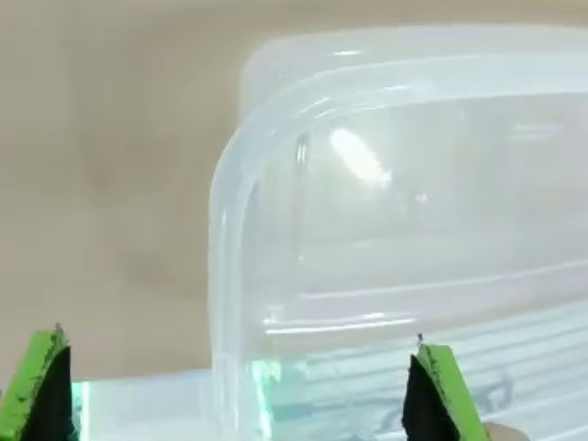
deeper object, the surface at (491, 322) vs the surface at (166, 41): the surface at (491, 322)
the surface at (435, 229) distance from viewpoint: 31.1 cm
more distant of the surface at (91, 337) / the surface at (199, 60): the surface at (91, 337)
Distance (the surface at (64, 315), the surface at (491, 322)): 24.7 cm
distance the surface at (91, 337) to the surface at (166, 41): 16.3 cm
